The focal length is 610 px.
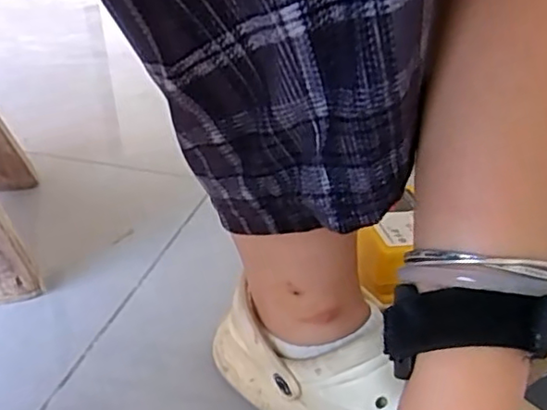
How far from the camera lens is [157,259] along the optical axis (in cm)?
52.7

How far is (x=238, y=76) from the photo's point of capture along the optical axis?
0.231 metres

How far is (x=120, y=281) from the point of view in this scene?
19.67 inches

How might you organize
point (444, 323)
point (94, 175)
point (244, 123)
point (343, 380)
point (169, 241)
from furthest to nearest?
1. point (94, 175)
2. point (169, 241)
3. point (343, 380)
4. point (244, 123)
5. point (444, 323)

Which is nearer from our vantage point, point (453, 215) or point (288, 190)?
point (453, 215)

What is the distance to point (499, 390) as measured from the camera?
0.639 ft

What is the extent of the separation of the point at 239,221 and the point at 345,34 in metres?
0.119

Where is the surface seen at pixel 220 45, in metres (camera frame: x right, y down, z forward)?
(-0.016, -0.053, 0.222)

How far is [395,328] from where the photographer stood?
0.720 feet

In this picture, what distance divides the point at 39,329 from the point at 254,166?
276 millimetres

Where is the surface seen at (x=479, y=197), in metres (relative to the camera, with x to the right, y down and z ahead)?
(0.072, -0.003, 0.205)

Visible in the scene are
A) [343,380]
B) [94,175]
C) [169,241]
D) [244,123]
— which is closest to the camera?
[244,123]

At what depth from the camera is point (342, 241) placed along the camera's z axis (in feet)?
1.030

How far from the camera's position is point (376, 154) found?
0.214 meters

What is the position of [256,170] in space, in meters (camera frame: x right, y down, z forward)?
(-0.005, -0.013, 0.252)

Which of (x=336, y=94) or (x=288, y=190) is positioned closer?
(x=336, y=94)

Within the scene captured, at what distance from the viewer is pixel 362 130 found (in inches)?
8.20

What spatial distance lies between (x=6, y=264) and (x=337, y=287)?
0.262m

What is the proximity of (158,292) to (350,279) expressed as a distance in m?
0.207

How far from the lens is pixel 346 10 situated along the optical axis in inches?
7.75

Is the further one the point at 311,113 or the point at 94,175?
the point at 94,175

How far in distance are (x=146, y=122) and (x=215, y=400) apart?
0.566 meters

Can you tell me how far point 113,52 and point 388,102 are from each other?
0.787 metres
